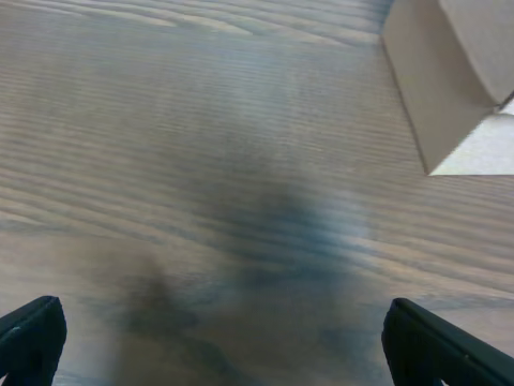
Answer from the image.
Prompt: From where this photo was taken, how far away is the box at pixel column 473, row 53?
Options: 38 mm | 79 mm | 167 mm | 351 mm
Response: 167 mm

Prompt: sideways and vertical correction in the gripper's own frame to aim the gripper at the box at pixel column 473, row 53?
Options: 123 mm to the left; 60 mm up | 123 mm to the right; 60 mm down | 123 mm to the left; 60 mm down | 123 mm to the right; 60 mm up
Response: 123 mm to the right; 60 mm up

